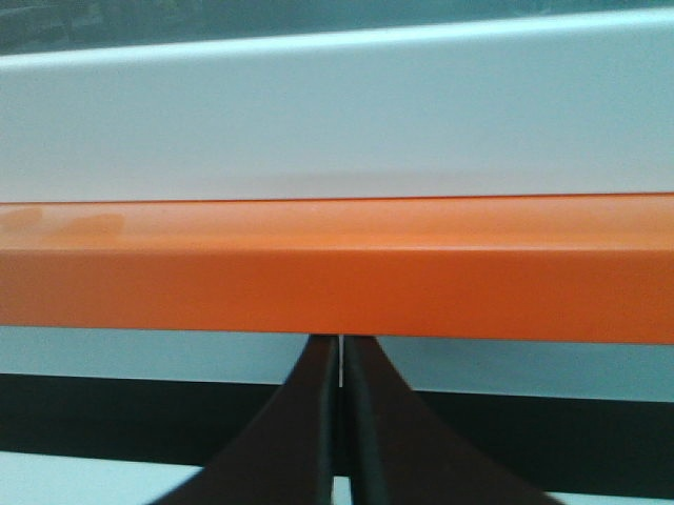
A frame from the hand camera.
the depth at the orange bar near (337,264)? A rough figure will do. Not visible? Then just say NOT_FOUND. Answer: Maybe 11 centimeters.
